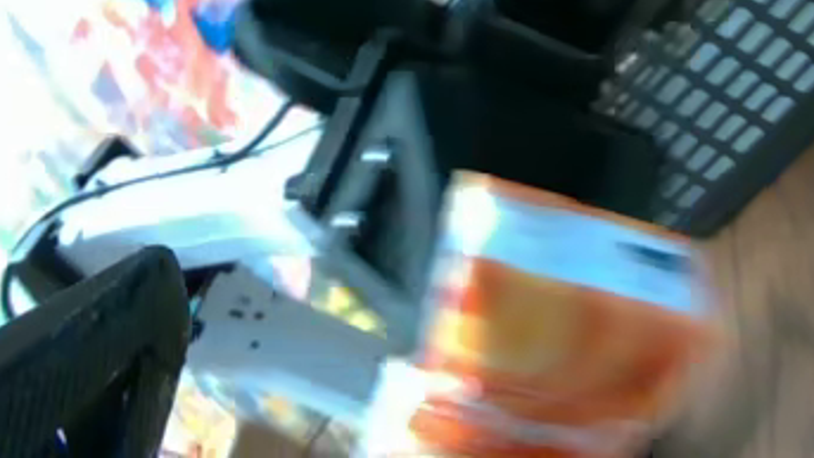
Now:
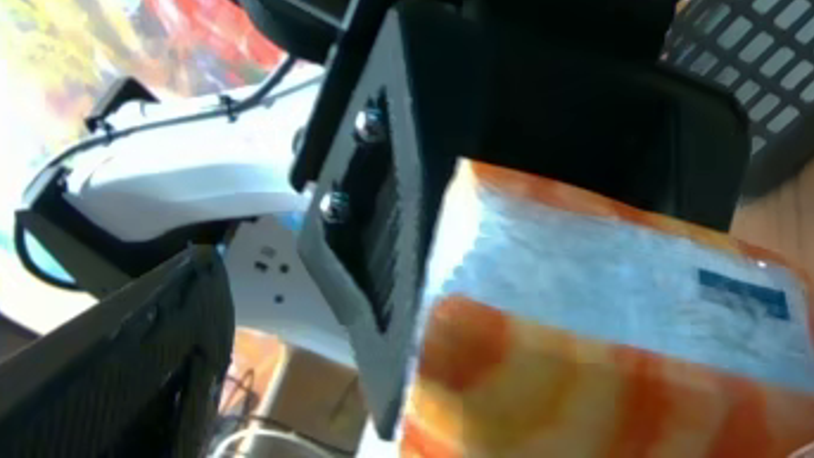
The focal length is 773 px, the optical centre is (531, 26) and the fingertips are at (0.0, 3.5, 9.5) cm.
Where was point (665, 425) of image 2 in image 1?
[606, 336]
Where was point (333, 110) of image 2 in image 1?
[346, 148]
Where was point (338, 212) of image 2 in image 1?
[356, 225]
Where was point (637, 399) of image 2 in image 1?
[590, 319]
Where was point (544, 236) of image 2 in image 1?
[529, 220]
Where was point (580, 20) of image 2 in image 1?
[533, 79]
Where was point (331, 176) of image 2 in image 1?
[345, 200]
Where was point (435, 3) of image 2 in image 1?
[432, 66]
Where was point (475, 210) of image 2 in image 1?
[488, 201]
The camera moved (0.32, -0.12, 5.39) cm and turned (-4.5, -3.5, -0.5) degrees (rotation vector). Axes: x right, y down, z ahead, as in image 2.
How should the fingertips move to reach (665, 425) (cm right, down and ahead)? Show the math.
Match in image 1: (606, 336)
Lens distortion: small
Corrected for the turn = (606, 336) rotated by (4.5, 3.5, 0.5) degrees = (649, 270)
Parallax in y = 270 − 425 = -155 px
Pixels from centre = 270 − 26 = 244 px
Depth = (focal length × move down − pixels from centre × move ahead) ÷ parallax = (773 × (-0.12) − 244 × 5.39) ÷ (-155) = (-92.76 − 1315.16) ÷ (-155) = -1407.92 ÷ (-155) = 9.1 cm
Right of the camera = (x − centre x) × depth ÷ focal length = (665 − 531) × 9.1 ÷ 773 = 1.6 cm
Down from the camera = (y − centre y) × depth ÷ focal length = (425 − 26) × 9.1 ÷ 773 = 4.7 cm
Offset = (right, down, depth) − fingertips = (1.6, 4.7, 9.1) − (0.0, 3.5, 9.5) = (1.6, 1.2, -0.4) cm
Between the fingers? yes
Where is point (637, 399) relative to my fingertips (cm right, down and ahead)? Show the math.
Match in image 1: (590, 319)
Lens distortion: small
Corrected for the turn = (590, 319) rotated by (4.5, 3.5, 0.5) degrees = (633, 254)
Parallax in y = 254 − 399 = -145 px
Pixels from centre = 254 − 26 = 228 px
Depth = (focal length × move down − pixels from centre × move ahead) ÷ parallax = (773 × (-0.12) − 228 × 5.39) ÷ (-145) = (-92.76 − 1228.92) ÷ (-145) = -1321.68 ÷ (-145) = 9.1 cm
Right of the camera = (x − centre x) × depth ÷ focal length = (637 − 531) × 9.1 ÷ 773 = 1.2 cm
Down from the camera = (y − centre y) × depth ÷ focal length = (399 − 26) × 9.1 ÷ 773 = 4.4 cm
Offset = (right, down, depth) − fingertips = (1.2, 4.4, 9.1) − (0.0, 3.5, 9.5) = (1.2, 0.9, -0.4) cm
Between the fingers? yes
